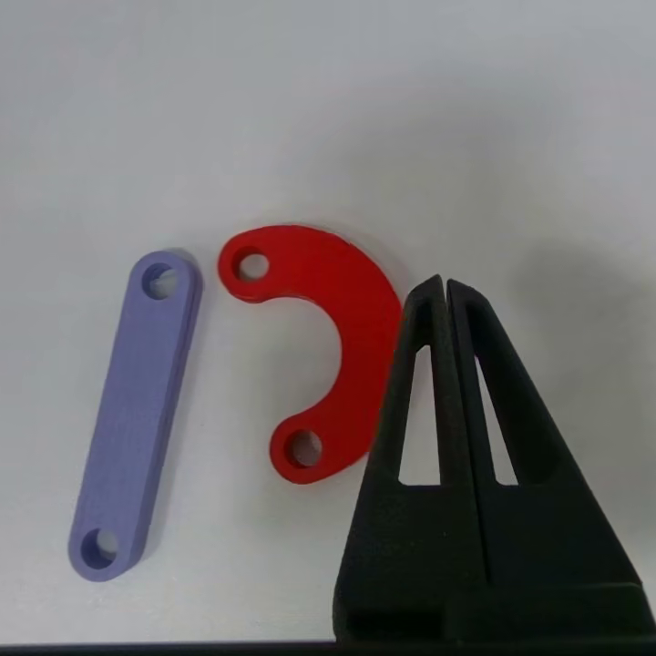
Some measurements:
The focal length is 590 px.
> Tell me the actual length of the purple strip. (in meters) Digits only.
0.089
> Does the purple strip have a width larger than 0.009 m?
Yes
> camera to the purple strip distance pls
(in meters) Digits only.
0.155
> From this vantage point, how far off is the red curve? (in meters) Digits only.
0.154
